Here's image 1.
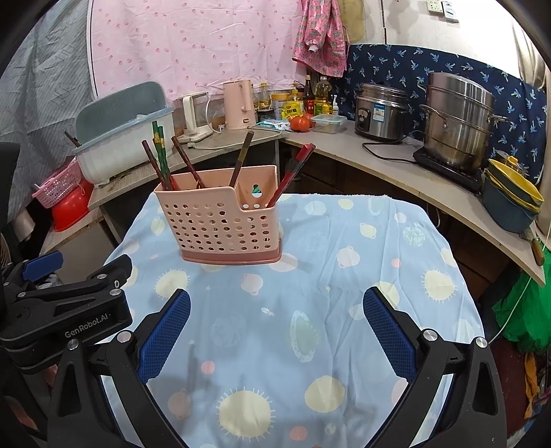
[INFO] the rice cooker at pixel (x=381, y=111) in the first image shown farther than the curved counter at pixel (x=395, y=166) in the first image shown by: 0.114 m.
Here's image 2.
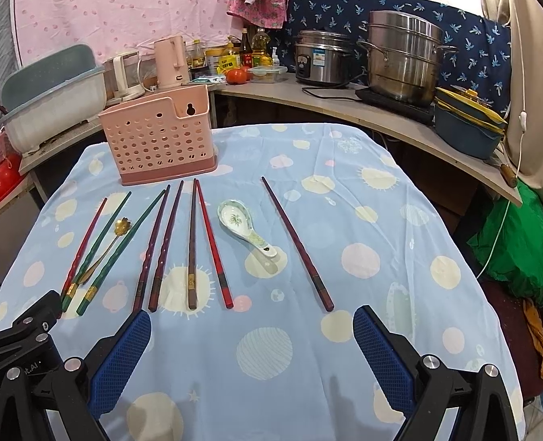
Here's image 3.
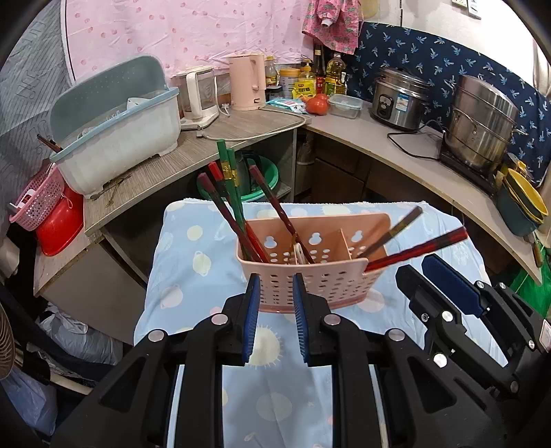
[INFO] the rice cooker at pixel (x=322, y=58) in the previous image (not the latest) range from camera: 0.856 m.
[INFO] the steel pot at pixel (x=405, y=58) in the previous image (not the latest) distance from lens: 0.575 m.
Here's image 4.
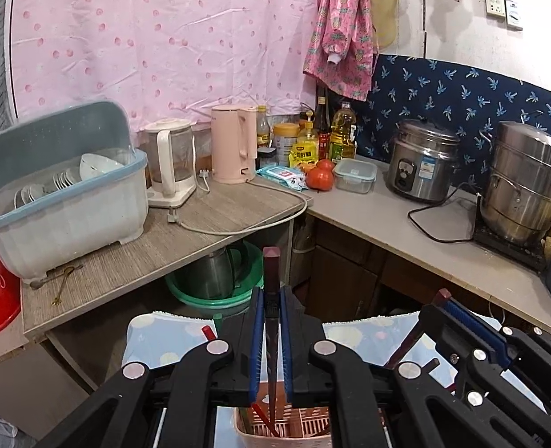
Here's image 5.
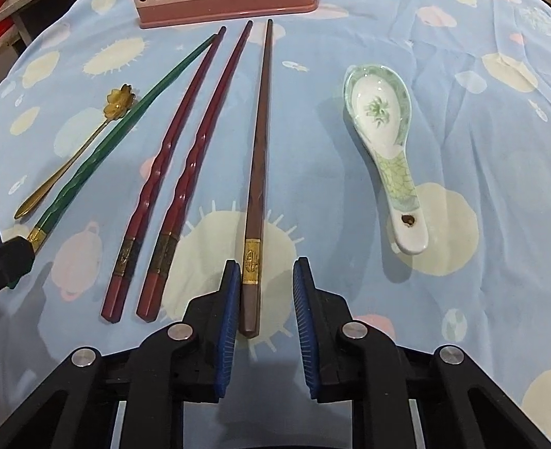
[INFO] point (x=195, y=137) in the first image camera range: 0.786 m.
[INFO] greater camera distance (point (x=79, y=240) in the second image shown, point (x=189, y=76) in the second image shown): Point (x=189, y=76) in the second image shown.
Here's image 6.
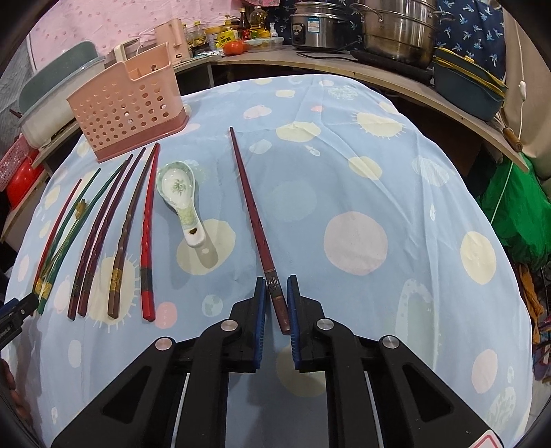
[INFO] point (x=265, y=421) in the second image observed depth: 0.141 m.
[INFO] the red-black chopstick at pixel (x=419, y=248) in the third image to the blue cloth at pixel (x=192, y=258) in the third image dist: 0.355 m.
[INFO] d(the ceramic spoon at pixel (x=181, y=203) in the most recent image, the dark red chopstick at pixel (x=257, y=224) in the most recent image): 0.069 m.
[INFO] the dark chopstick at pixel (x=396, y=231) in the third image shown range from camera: 0.175 m.
